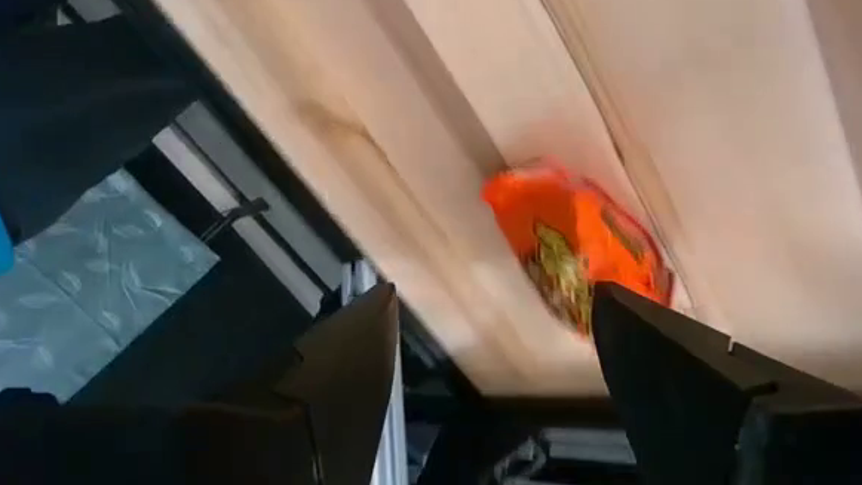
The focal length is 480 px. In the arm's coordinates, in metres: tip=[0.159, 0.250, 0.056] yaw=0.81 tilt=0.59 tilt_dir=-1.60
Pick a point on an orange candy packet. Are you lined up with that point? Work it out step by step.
Orange candy packet: at (580, 242)
Where the gripper would land: (567, 180)
Offset right in the picture ≈ 0.010 m
Offset up in the picture ≈ -0.013 m
Picture right, in the arm's axes = (cos(yaw), sin(yaw)) = (cos(0.81), sin(0.81)) = (0.689, 0.724)
Picture up, in the arm's axes = (-sin(yaw), cos(yaw)) = (-0.724, 0.689)
Move = offset right · picture right + offset up · picture up = 0.010 · (0.689, 0.724) + (-0.013) · (-0.724, 0.689) = (0.016, -0.002) m
Target = tip + move = (0.159, 0.250) + (0.016, -0.002) = (0.175, 0.248) m
Length of the move = √(0.016² + (-0.002)²) = 0.016 m
Lined up (within 0.02 m)? 0.016 < 0.02, so yes
